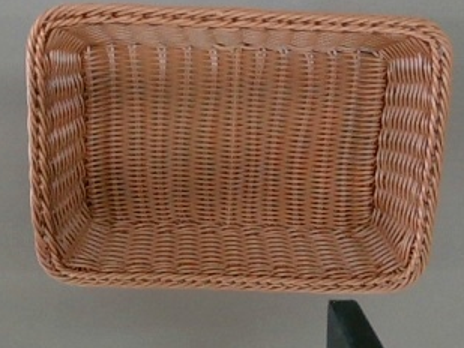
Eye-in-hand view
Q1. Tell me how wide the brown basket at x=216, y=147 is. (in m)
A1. 0.238m

